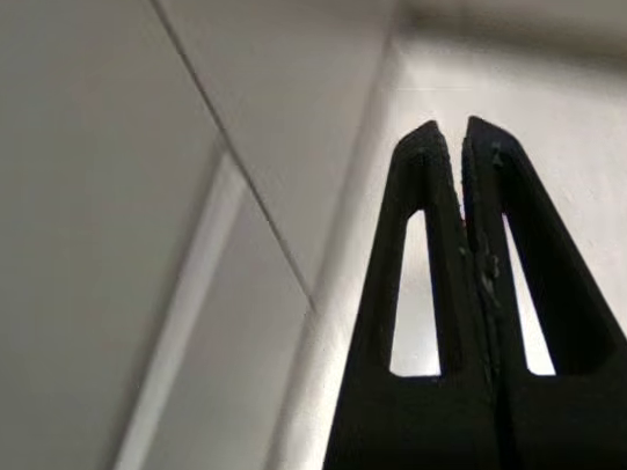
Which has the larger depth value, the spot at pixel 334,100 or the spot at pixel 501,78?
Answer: spot at pixel 501,78
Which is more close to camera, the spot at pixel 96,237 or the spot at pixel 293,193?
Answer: spot at pixel 96,237
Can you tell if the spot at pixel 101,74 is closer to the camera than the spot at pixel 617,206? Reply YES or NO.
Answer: YES
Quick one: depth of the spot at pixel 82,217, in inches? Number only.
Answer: 11.7
